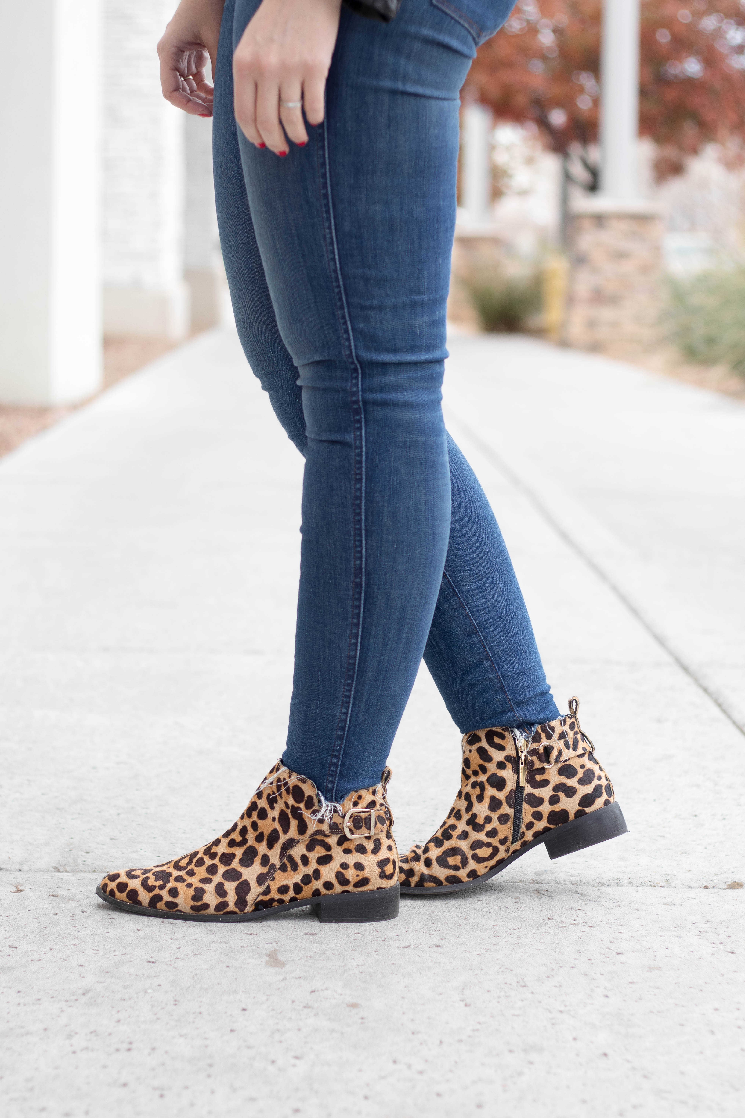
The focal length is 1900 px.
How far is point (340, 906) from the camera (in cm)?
173.1
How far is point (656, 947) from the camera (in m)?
1.705
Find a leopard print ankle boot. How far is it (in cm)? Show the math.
Location: (279, 862)
Edge pixels: (98, 896), (393, 840)
Size in the image = √((393 − 98)² + (896 − 840)²) = 300 px
Real size ≈ 27.3 cm
Distance from the camera = focal length × real size ÷ size in the image = 1900 × 27.3 ÷ 300 = 172.9 cm
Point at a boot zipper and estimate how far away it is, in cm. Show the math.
Location: (519, 788)
Edge pixels: (513, 845), (524, 738)
Size in the image = √((524 − 513)² + (845 − 738)²) = 108 px
Real size ≈ 10.2 cm
Distance from the camera = focal length × real size ÷ size in the image = 1900 × 10.2 ÷ 108 = 179.4 cm
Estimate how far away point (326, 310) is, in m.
1.587
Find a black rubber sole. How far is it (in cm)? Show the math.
Location: (317, 904)
Edge pixels: (96, 896), (398, 907)
Size in the image = √((398 − 96)² + (907 − 896)²) = 302 px
Real size ≈ 27.6 cm
Distance from the camera = focal length × real size ÷ size in the image = 1900 × 27.6 ÷ 302 = 173.6 cm
